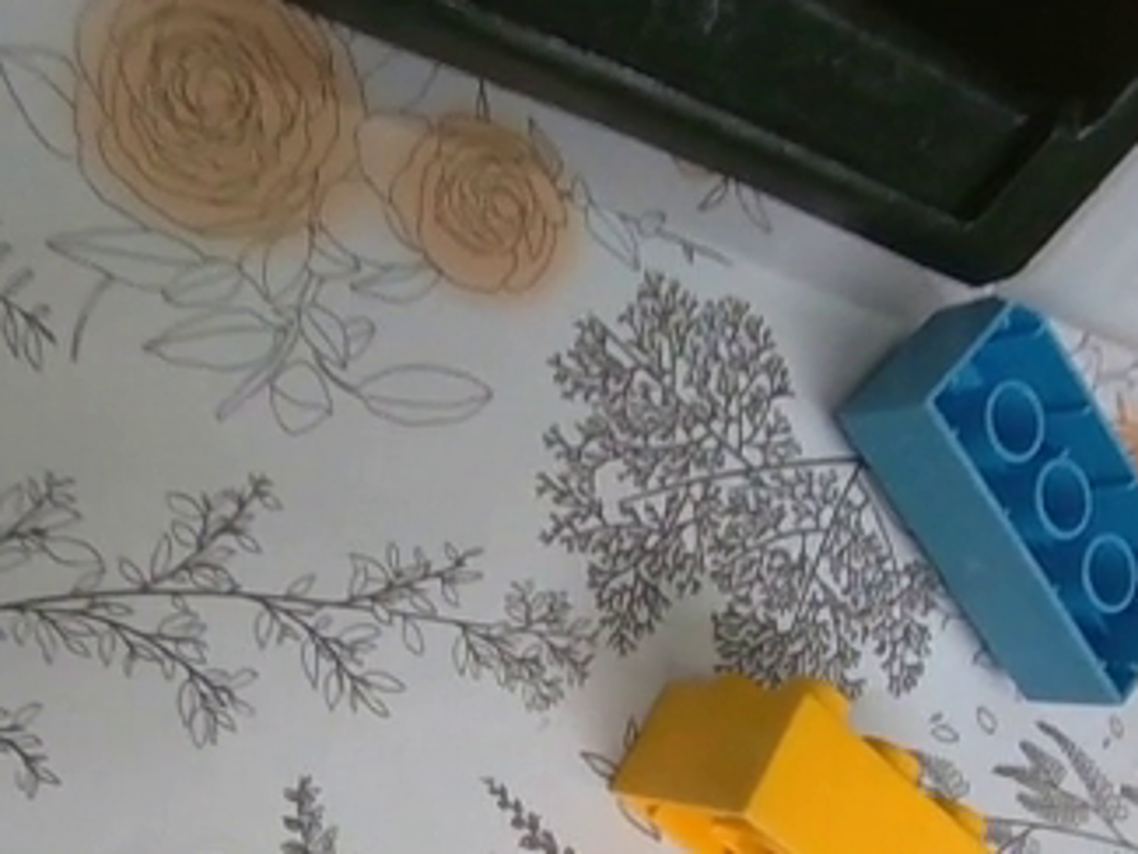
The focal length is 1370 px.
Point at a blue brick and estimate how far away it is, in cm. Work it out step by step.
Pixel: (975, 425)
Edges: (936, 567), (1122, 449)
Apparent size = √((1122 − 936)² + (567 − 449)²) = 220 px
Real size ≈ 3.6 cm
Distance = focal length × real size ÷ apparent size = 1370 × 3.6 ÷ 220 = 22.4 cm
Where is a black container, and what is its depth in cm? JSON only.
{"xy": [982, 1], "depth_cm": 21.0}
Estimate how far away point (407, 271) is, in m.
0.194
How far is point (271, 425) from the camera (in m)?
0.183
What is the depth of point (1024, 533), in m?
0.222
